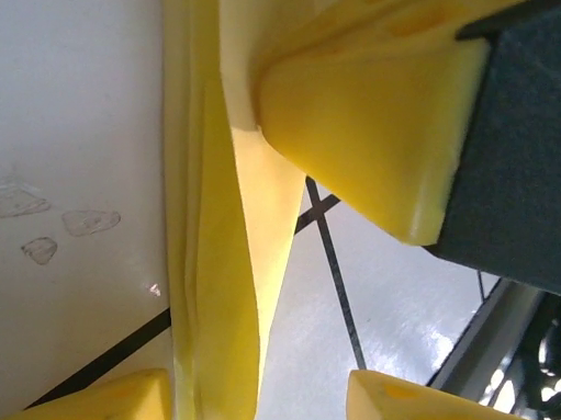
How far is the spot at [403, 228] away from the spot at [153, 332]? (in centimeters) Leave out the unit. 5.7
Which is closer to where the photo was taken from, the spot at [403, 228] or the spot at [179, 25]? spot at [403, 228]
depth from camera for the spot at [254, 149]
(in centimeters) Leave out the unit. 10.0
